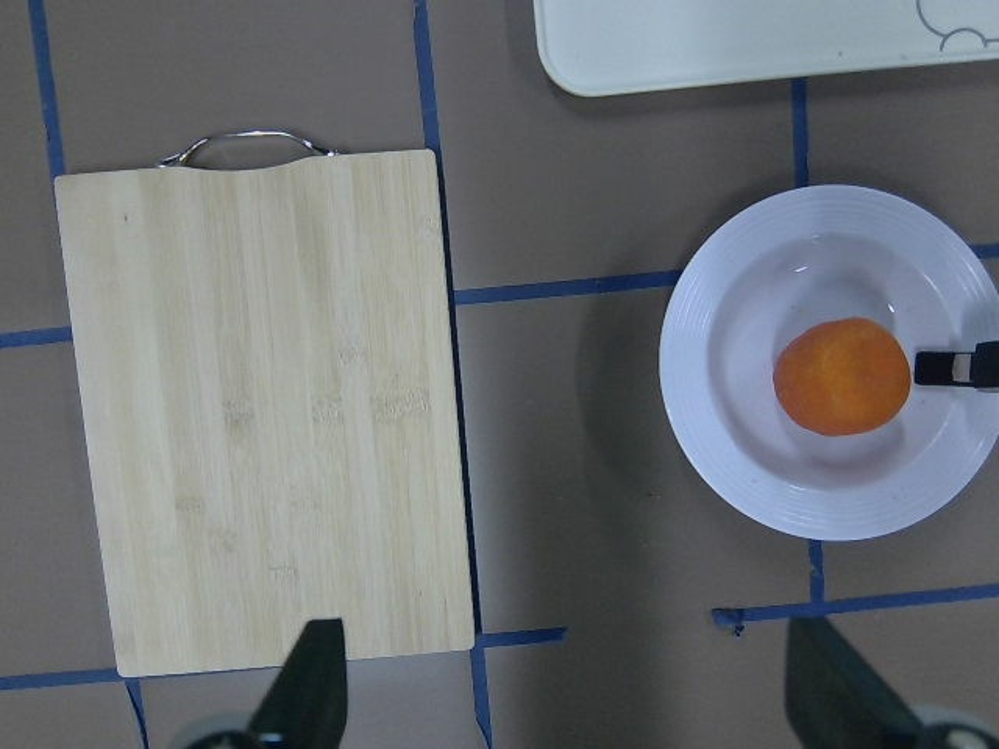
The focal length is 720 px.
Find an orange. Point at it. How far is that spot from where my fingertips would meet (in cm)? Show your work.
Where the fingertips would meet: at (559, 636), depth ≈ 16.0 cm
Orange: at (840, 375), depth ≈ 43.4 cm
Forward = object depth − fingertip depth = 43.4 − 16.0 = 27.4 cm
Right of the fingertips ≈ 19.0 cm
Down from the fingertips ≈ -5.9 cm
Total distance = √(forward² + right² + down²) = √(27.4² + 19.0² + (-5.9)²) = 33.9 cm
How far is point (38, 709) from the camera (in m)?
0.499
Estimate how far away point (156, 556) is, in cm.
48.1
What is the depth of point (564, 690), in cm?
50.8
